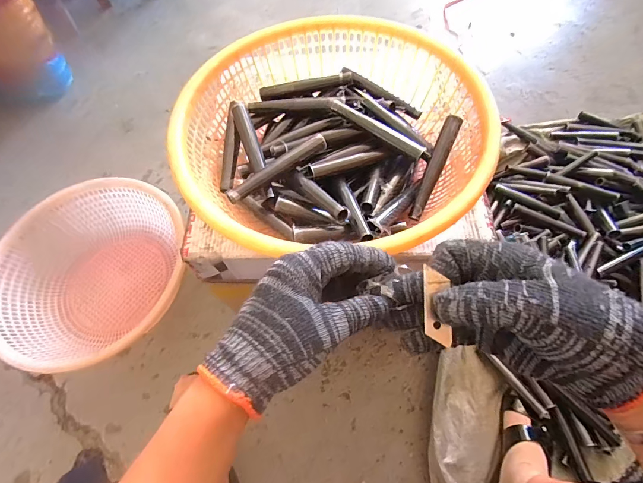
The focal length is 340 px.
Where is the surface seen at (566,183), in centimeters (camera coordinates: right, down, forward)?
(55.2, -13.1, 76.1)

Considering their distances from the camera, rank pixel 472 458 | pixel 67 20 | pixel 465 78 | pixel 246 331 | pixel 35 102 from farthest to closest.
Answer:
1. pixel 67 20
2. pixel 35 102
3. pixel 472 458
4. pixel 465 78
5. pixel 246 331

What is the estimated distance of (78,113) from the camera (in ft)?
3.463

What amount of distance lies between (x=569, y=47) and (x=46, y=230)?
1.557 meters

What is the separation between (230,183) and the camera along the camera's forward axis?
47.9 centimetres

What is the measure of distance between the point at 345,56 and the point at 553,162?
1.971 feet

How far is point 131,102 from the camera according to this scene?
1.058 meters

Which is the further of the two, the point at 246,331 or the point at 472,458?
the point at 472,458

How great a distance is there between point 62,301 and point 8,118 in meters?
0.713

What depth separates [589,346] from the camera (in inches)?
6.74

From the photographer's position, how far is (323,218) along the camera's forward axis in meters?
0.451

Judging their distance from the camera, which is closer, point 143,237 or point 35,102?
point 143,237

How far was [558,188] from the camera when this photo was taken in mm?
739

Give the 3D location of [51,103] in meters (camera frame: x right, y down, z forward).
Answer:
(-0.842, -0.432, 1.063)

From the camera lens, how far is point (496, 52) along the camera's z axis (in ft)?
3.495

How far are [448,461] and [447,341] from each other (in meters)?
0.518

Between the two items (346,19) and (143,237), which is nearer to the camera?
(346,19)

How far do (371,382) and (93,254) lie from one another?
27.56 inches

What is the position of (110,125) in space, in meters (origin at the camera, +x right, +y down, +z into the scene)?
(-0.646, -0.357, 1.042)

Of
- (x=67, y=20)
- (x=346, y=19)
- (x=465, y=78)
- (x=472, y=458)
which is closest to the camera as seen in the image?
(x=465, y=78)

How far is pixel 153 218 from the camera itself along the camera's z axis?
2.731ft

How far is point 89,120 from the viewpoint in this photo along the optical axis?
1.048m

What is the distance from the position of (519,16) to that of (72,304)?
1551 mm
